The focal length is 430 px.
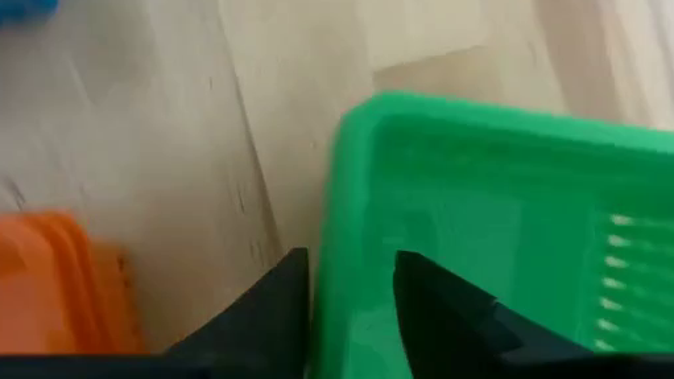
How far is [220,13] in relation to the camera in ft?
0.466

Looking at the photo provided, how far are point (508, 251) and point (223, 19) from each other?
0.126 meters

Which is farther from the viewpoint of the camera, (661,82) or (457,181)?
(661,82)

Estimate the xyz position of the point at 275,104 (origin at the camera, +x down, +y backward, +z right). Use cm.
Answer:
(-2.9, -14.6, -2.1)

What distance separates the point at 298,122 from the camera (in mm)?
148

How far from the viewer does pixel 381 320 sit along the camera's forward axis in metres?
0.145

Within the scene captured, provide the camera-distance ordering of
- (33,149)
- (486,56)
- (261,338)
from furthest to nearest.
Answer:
(486,56) > (33,149) > (261,338)

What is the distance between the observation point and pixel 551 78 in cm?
16.5

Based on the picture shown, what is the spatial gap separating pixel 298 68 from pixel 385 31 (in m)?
0.034

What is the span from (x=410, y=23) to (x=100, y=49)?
4.18 inches

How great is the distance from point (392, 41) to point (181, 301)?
11.7 cm

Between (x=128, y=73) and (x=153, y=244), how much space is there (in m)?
0.058

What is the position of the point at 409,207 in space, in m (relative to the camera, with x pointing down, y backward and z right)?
(0.006, -0.141, 0.024)

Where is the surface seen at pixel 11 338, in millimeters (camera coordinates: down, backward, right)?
(49, -133, -106)

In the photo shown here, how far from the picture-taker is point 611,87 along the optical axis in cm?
16.9

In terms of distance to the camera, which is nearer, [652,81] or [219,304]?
[219,304]

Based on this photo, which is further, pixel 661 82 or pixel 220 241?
pixel 661 82

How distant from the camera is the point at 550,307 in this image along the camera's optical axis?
155 millimetres

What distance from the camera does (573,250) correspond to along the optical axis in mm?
154

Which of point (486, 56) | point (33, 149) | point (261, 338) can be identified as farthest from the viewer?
point (486, 56)

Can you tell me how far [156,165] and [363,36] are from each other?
0.276 ft

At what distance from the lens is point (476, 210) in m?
0.146

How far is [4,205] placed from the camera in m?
0.132
